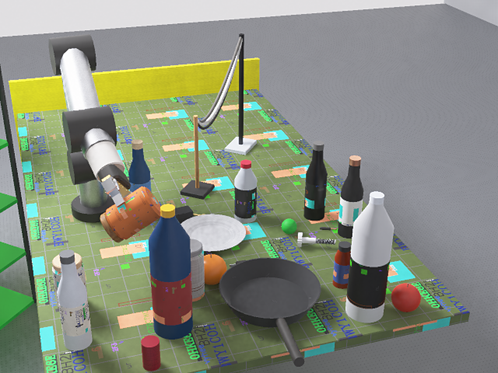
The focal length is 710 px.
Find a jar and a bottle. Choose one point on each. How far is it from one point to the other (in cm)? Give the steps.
Jar: at (131, 214), depth ≈ 152.4 cm
Bottle: at (245, 193), depth ≈ 196.2 cm
Offset across the image ≈ 24.7 cm
Depth offset = 196.2 − 152.4 = 43.8 cm
Distance = √(offset across the image² + depth offset²) = √(24.7² + 43.8²) = 50.3 cm
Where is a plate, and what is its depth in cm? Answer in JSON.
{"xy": [215, 231], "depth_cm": 196.0}
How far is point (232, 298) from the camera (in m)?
1.695
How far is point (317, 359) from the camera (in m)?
2.392
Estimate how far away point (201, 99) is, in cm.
285.0
